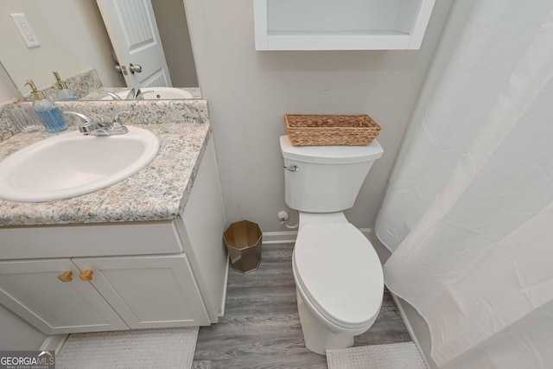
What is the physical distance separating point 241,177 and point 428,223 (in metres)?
0.85

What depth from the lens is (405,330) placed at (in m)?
1.15

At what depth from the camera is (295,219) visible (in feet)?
4.75

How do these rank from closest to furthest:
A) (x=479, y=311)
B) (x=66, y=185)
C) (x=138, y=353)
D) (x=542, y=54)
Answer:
(x=542, y=54) < (x=479, y=311) < (x=66, y=185) < (x=138, y=353)

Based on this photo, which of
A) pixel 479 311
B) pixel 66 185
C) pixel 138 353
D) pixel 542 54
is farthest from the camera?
pixel 138 353

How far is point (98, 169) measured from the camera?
907mm

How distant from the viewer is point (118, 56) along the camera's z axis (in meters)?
0.92

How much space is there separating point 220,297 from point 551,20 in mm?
1441

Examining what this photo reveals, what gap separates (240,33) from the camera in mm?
822

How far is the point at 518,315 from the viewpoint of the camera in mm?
572

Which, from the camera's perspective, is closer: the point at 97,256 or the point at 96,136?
the point at 97,256

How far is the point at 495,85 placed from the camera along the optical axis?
659 millimetres

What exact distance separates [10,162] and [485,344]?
5.16ft

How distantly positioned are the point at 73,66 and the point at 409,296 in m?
1.72

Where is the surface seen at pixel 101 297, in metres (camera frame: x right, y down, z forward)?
(-0.64, 0.41, 0.83)

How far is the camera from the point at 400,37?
724 mm

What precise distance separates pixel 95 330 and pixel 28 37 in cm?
121

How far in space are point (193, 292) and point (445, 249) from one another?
90 cm

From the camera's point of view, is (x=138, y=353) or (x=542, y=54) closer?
(x=542, y=54)

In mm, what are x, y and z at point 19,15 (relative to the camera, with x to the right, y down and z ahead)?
(-939, -616, 832)

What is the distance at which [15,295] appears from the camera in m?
0.79

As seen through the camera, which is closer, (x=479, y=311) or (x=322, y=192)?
(x=479, y=311)

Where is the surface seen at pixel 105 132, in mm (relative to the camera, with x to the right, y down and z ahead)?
(-651, -198, 868)
